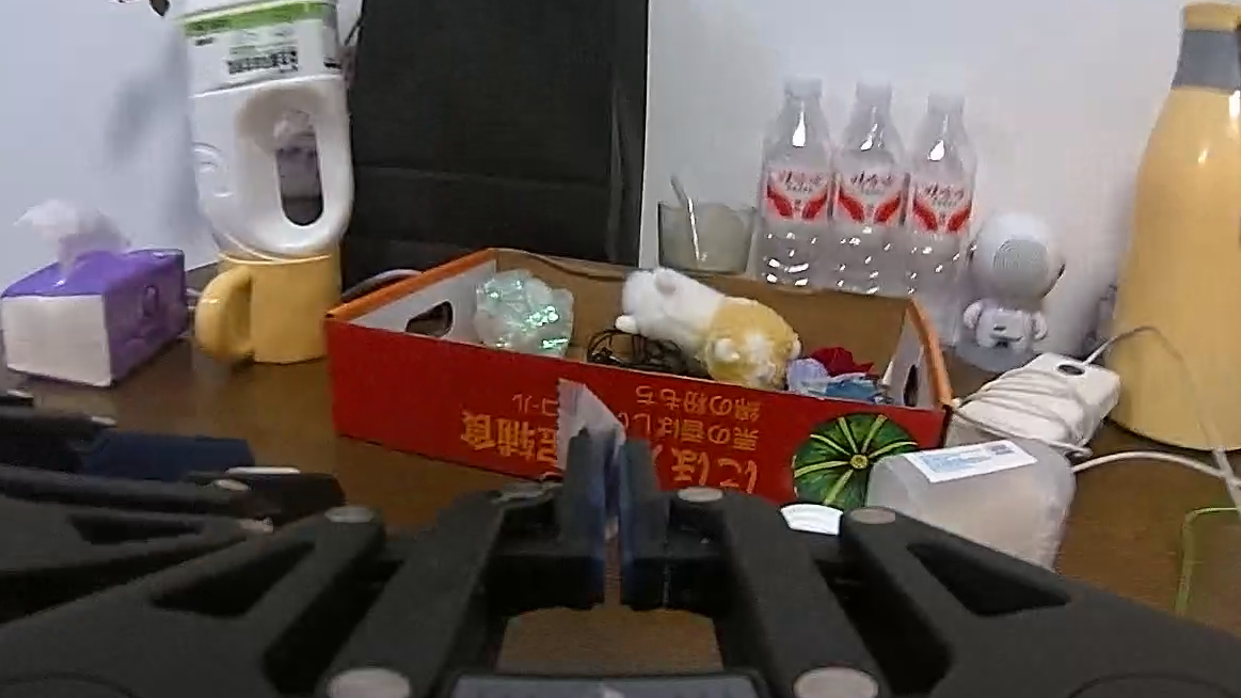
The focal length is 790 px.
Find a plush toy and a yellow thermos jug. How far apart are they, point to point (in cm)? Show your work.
Plush toy: pixel (744, 345), depth ≈ 47.1 cm
Yellow thermos jug: pixel (1206, 272), depth ≈ 41.9 cm
Offset across the image ≈ 32.1 cm
Depth offset = 47.1 - 41.9 = 5.2 cm
Straight-line distance = sqrt(offset across the image^2 + depth offset^2) = sqrt(32.1^2 + 5.2^2) = 32.5 cm
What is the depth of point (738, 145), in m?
0.709
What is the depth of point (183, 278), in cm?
56.5
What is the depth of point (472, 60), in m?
0.647
